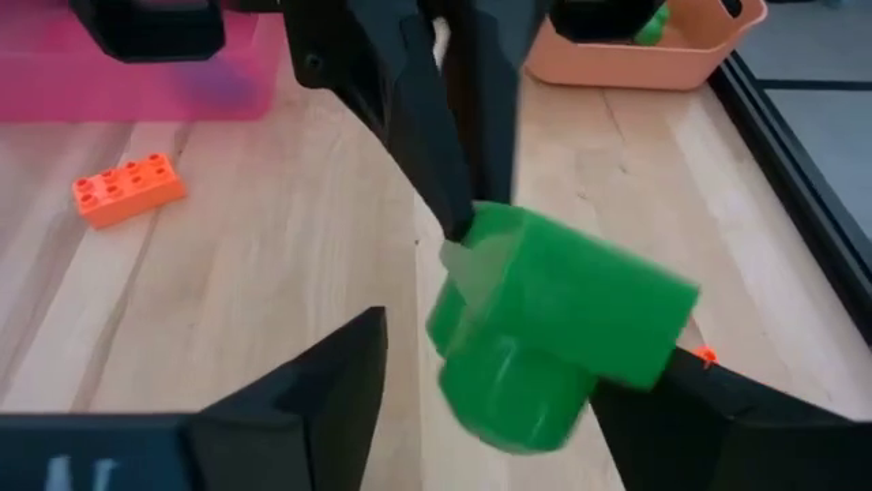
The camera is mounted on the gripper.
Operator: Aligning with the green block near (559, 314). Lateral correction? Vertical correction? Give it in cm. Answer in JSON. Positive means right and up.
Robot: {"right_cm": 0.8, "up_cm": 2.3}
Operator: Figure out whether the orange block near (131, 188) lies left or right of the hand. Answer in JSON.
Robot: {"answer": "left"}
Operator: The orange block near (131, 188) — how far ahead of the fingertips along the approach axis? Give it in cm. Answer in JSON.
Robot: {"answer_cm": 20.3}
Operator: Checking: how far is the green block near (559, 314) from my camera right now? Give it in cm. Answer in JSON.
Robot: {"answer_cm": 6.6}
